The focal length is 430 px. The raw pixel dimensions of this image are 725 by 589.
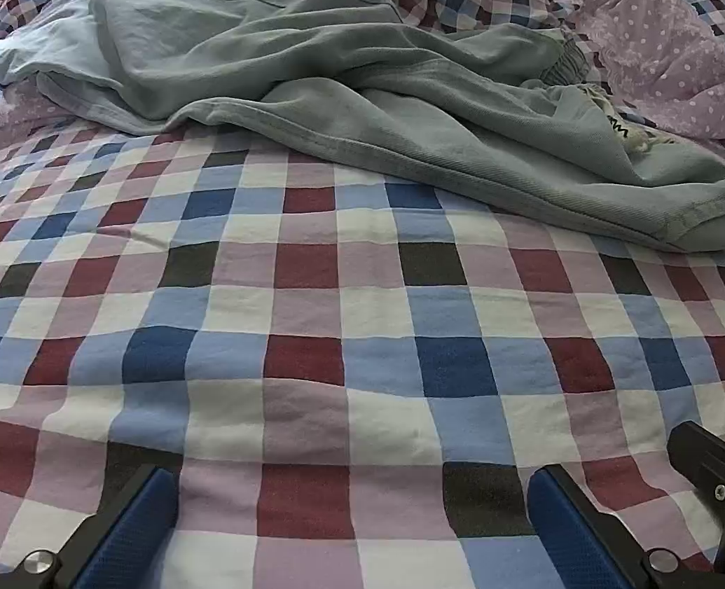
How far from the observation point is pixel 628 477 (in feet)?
0.364

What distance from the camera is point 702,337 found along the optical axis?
155 mm

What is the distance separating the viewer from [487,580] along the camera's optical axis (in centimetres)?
8.4

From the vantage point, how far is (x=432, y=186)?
21.2 cm

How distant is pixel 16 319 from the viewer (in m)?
0.145

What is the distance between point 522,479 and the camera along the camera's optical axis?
0.356 ft

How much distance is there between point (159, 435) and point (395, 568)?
0.249 ft

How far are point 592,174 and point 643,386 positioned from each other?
14.5cm

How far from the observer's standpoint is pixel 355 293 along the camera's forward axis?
15.6 cm

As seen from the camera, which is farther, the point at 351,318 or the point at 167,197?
the point at 167,197

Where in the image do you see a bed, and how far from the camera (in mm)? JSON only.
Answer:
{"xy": [327, 354], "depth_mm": 136}

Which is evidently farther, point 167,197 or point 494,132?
point 494,132

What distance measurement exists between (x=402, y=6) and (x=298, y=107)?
0.337 metres

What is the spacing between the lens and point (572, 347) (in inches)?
5.68

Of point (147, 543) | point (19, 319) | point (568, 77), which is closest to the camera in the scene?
point (147, 543)

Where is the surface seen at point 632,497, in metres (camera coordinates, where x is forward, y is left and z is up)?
(0.105, -0.086, -0.060)

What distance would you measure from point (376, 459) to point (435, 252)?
0.093m

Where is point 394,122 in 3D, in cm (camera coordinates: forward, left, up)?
(22.2, -1.7, 9.4)
